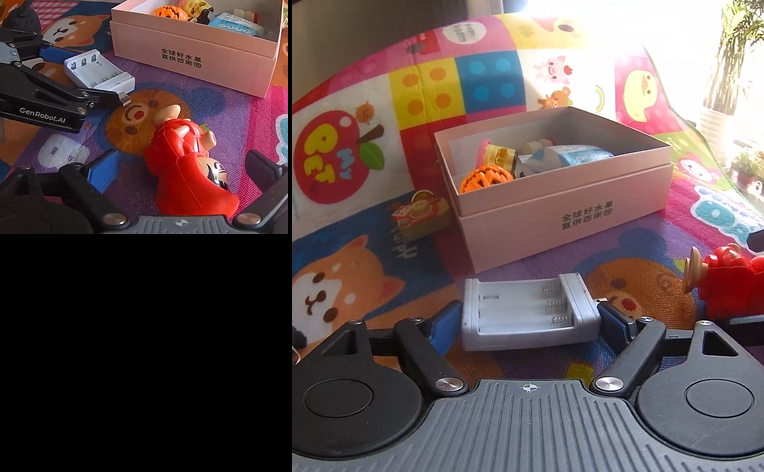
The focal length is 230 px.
Seen from the camera, the red doll seen at 191,173 lies at a depth of 11.4cm.
In the comparison between the pink box seen at 193,50 and pixel 10,14, the closer to the camera is the pink box seen at 193,50.
Comparing pixel 252,157 and the blue packet seen at 235,24, the more distant object is the blue packet seen at 235,24.
